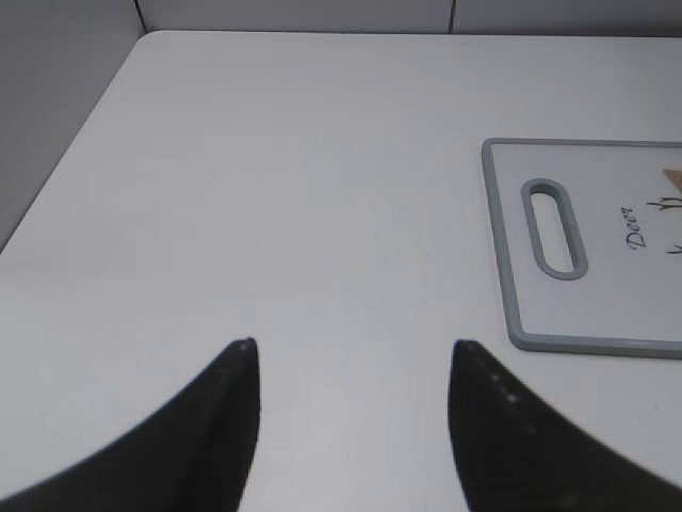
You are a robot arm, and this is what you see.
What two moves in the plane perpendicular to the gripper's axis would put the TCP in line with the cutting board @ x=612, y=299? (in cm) Right 19.2cm and down 10.3cm
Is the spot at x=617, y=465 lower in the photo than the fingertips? Yes
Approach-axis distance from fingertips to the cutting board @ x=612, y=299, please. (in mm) Approx. 243mm
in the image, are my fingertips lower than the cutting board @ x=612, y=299 Yes
